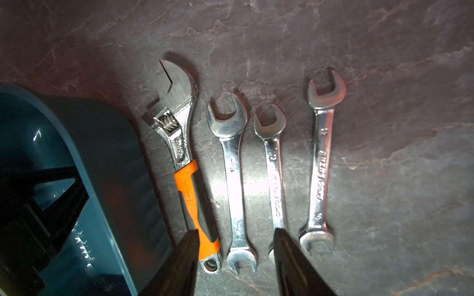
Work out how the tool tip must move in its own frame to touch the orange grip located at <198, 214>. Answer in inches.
Measured from the fingertips in gripper coordinates, the orange grip located at <198, 214> lies 1.4 inches left, 1.5 inches down and 2.1 inches forward.

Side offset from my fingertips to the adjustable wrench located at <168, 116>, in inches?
The sideways correction needed to align the end effector with the adjustable wrench located at <168, 116> is 2.3 inches left.

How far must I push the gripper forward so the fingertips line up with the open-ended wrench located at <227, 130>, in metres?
In the pointing direction, the distance still to close between the jaws and the open-ended wrench located at <227, 130> is 0.072 metres.

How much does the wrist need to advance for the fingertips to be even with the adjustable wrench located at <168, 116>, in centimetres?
The remaining forward travel before the fingers are even with the adjustable wrench located at <168, 116> is 7.6 centimetres.

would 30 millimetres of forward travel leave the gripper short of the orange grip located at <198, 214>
yes

